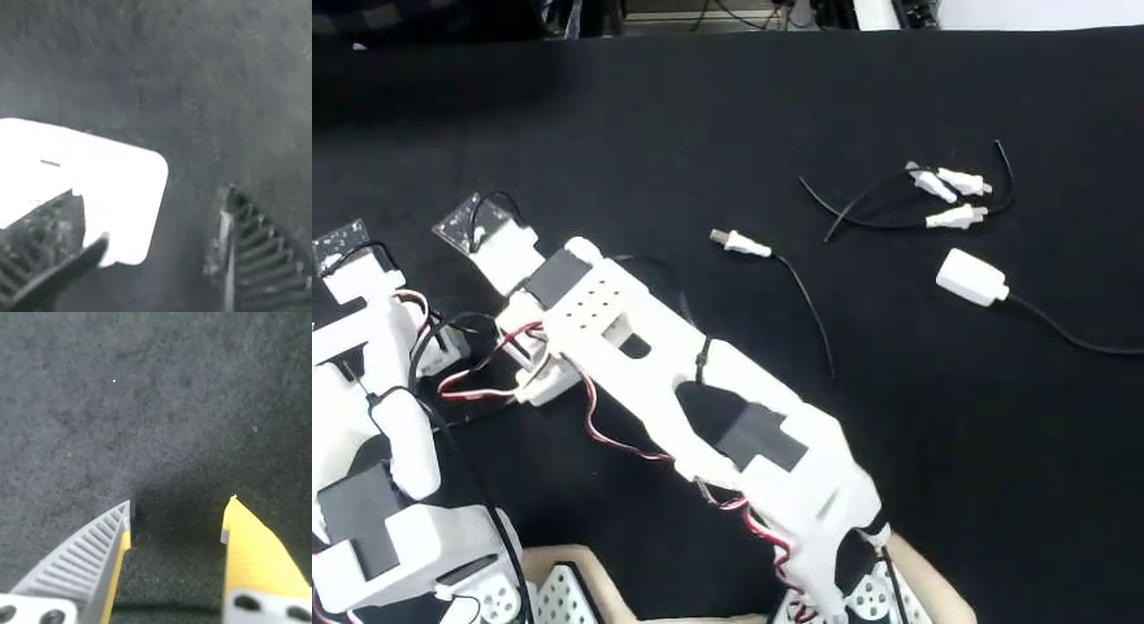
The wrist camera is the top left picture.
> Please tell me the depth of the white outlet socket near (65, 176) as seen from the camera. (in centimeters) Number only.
15.0
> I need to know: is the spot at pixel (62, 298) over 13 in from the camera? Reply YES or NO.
NO.
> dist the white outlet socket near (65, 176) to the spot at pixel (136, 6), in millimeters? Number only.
52
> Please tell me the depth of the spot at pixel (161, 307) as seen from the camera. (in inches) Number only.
7.0
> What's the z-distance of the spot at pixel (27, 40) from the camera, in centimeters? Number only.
15.6
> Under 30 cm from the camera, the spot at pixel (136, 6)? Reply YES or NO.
YES.
